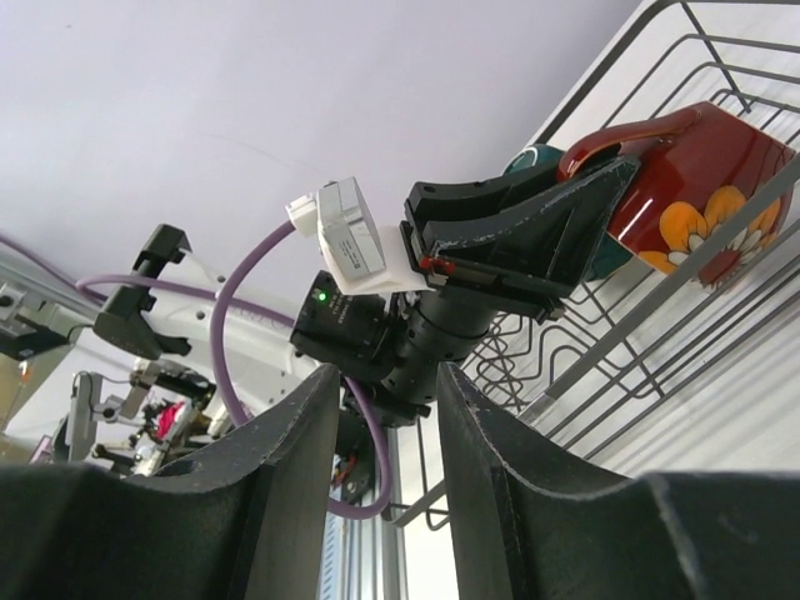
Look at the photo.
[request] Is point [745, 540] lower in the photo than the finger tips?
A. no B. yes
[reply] B. yes
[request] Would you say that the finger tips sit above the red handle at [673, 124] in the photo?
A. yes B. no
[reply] B. no
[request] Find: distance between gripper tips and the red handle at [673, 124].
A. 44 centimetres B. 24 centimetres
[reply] B. 24 centimetres
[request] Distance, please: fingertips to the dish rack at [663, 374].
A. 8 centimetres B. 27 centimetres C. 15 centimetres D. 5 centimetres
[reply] B. 27 centimetres
